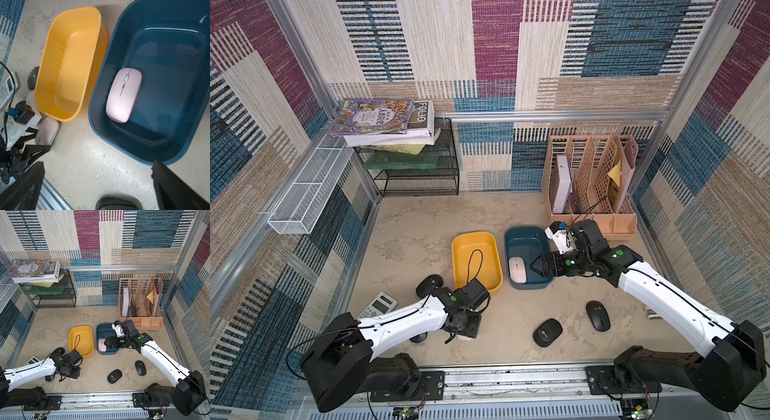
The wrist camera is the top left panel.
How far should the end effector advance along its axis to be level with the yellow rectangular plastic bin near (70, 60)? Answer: 309 mm
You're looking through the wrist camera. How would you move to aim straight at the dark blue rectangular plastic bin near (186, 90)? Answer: 158 mm right, 13 mm up
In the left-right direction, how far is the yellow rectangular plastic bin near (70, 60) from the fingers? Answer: 85 mm left
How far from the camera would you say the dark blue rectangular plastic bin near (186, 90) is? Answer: 213 mm
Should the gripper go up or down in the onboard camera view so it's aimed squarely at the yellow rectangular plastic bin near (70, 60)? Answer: up
